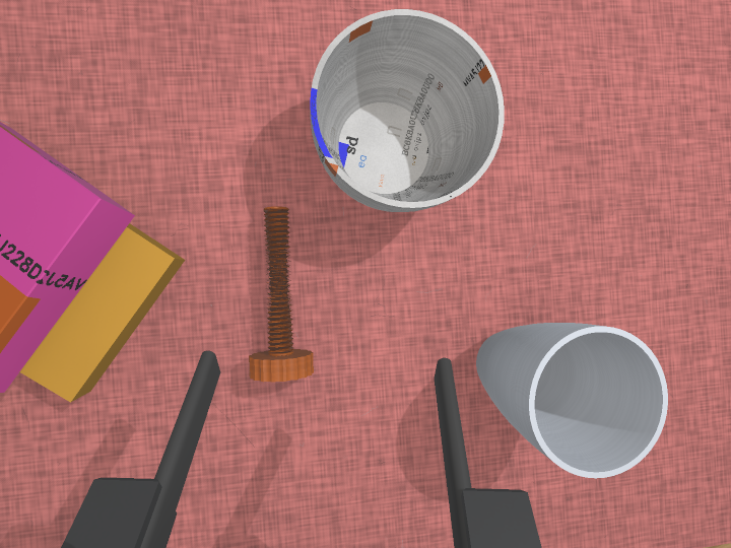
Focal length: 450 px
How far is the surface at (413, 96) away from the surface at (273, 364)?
0.142m.
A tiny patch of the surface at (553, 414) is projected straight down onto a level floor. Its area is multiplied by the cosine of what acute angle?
80 degrees.
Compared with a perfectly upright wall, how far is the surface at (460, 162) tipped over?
13 degrees.
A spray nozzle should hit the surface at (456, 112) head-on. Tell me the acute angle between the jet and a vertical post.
74 degrees.
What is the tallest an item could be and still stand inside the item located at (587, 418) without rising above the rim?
0.069m.
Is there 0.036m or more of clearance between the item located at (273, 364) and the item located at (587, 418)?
Yes.
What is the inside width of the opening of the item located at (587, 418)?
0.050m.
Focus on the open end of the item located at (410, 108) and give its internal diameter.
0.071m.
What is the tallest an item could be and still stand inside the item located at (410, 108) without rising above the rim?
0.054m.
